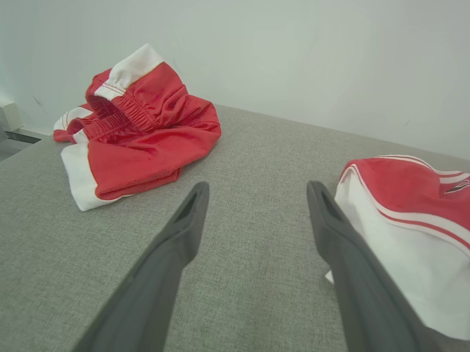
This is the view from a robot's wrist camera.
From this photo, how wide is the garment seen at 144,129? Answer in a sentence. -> It's about 149mm across.
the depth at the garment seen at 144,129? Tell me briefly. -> Looks like 249mm.
